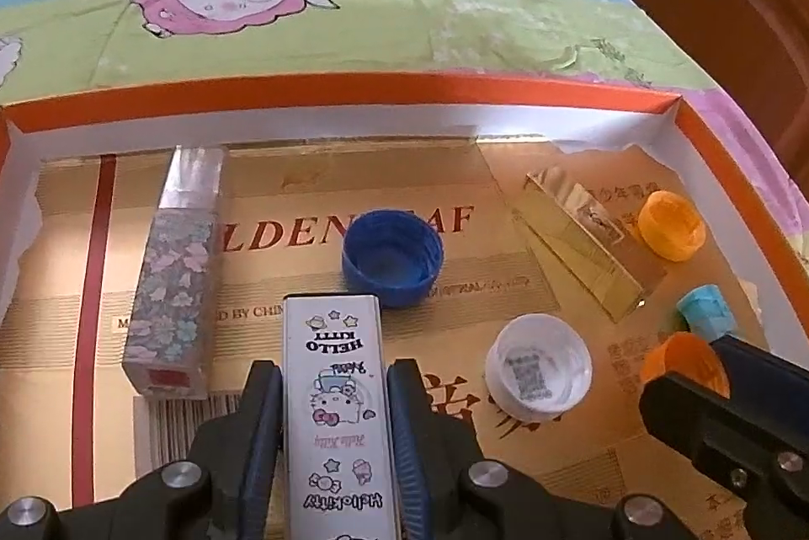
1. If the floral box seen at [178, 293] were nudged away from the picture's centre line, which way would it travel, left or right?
left
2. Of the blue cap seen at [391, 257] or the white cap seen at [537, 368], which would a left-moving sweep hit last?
the blue cap
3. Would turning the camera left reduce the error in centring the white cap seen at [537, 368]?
no
